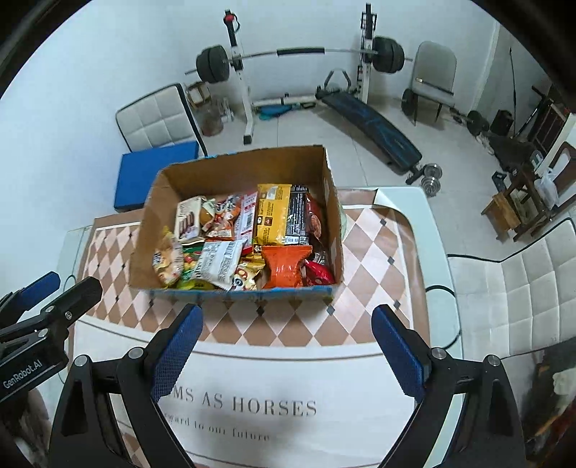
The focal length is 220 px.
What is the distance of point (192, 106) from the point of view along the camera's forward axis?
147.4 centimetres

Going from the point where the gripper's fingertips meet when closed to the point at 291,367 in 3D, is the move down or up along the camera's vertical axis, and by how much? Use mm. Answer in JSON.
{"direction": "down", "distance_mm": 162}

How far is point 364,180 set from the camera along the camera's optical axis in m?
1.363

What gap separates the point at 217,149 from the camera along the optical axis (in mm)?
1657

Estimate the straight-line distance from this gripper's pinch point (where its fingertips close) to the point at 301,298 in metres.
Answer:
0.220

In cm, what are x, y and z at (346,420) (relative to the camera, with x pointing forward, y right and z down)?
(26.7, 9.8, 28.7)

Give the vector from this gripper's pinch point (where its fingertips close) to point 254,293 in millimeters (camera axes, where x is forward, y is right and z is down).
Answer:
(151, -42, 28)

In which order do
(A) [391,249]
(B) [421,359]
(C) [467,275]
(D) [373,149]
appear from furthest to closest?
1. (D) [373,149]
2. (C) [467,275]
3. (A) [391,249]
4. (B) [421,359]

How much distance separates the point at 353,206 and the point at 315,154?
0.437 feet

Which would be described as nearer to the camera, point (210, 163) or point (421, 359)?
point (421, 359)

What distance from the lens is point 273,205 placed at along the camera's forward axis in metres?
0.394

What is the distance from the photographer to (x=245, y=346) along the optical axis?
342 millimetres

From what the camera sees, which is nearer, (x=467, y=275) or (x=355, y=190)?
(x=355, y=190)

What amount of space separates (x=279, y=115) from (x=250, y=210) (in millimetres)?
1778

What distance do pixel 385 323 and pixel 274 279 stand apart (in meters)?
0.249

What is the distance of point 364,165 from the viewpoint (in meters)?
1.421

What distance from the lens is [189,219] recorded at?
0.414m

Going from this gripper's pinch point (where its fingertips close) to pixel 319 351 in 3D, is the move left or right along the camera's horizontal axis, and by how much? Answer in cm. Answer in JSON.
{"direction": "right", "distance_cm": 5.3}

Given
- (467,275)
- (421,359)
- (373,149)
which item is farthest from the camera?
(373,149)

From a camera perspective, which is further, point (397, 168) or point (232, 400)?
point (397, 168)

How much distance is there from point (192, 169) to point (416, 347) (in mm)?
449

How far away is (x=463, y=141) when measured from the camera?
150.7 centimetres

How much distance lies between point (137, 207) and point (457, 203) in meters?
1.930

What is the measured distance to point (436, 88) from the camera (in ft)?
4.080

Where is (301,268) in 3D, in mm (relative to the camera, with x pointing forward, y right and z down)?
(341, 23, 37)

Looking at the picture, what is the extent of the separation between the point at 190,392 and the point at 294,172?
464 millimetres

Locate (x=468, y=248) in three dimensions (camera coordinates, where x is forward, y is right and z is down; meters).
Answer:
(1.068, 1.168, 0.031)
